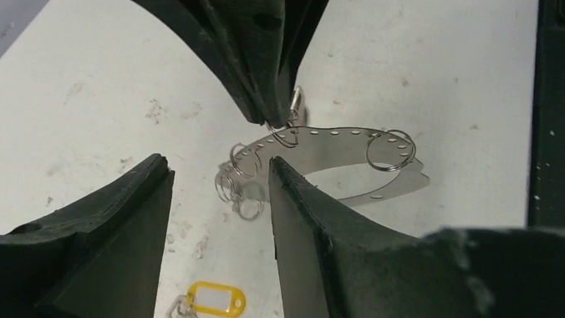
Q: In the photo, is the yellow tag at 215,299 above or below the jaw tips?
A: The yellow tag at 215,299 appears below the jaw tips in the photo.
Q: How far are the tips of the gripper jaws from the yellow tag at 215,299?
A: It measures 0.188 m.
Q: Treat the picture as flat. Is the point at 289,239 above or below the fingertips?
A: In the picture, the point at 289,239 is below the fingertips.
